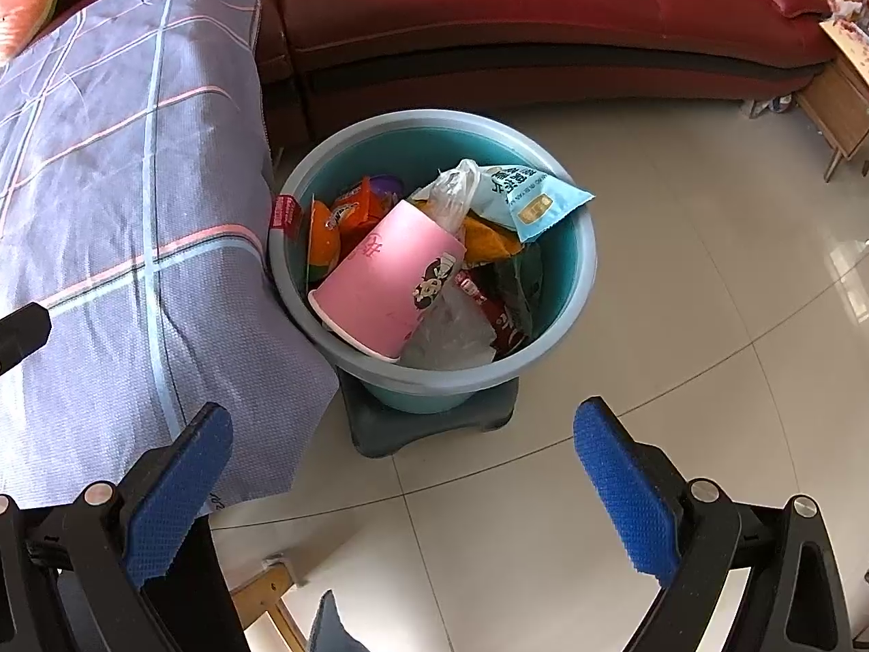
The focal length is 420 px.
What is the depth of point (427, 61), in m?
0.634
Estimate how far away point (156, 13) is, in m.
0.359
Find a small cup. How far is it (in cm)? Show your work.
Pixel: (373, 301)
Opposite edges: (343, 339), (433, 222)
Apparent size = √((433 - 343)² + (339 - 222)²) = 148 px
Actual size ≈ 8.5 cm
Distance = focal length · actual size / apparent size = 420 · 8.5 / 148 = 24.1 cm
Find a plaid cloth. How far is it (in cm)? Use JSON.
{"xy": [97, 181], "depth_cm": 23.4}
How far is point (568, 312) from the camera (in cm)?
25.4
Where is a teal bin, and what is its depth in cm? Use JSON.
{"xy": [415, 144], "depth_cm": 35.3}
